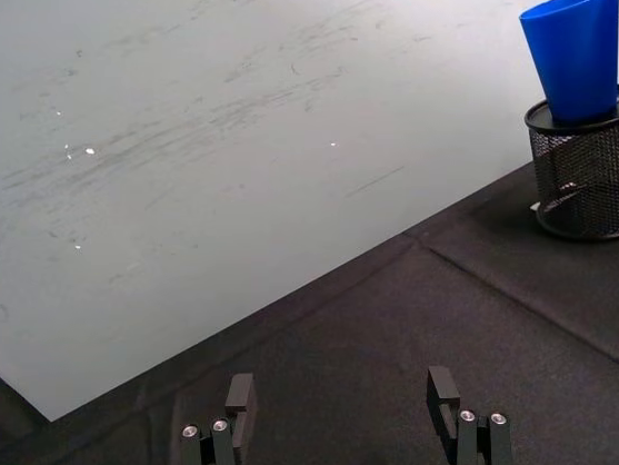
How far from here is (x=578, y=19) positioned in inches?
10.74

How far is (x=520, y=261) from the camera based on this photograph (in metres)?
0.350

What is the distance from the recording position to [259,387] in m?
0.349

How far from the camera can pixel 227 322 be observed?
2.467 ft

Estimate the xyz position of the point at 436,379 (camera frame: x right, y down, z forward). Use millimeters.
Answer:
(48, 56, 167)

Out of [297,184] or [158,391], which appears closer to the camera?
[158,391]

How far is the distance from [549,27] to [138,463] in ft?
1.394

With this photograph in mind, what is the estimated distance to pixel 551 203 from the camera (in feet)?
1.165

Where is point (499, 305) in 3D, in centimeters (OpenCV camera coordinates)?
(14.0, 5.4, 32.0)

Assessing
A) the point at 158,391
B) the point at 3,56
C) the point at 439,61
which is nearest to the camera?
the point at 158,391

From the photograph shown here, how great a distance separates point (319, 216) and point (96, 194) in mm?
336

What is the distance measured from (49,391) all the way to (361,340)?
0.602 metres

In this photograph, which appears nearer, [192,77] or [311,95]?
[192,77]

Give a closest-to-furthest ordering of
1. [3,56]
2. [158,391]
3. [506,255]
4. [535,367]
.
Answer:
[535,367] → [506,255] → [158,391] → [3,56]

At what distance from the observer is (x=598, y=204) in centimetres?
32.2

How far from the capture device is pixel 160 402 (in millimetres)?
381

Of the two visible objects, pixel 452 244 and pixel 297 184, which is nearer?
pixel 452 244

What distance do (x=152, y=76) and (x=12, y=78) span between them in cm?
16.6

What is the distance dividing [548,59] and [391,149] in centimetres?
42.6

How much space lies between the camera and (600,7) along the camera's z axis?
26.8 centimetres

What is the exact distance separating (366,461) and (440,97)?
606 millimetres

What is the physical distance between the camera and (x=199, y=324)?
2.429 feet

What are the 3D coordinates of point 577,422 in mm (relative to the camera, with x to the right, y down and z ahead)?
(141, 100, 229)
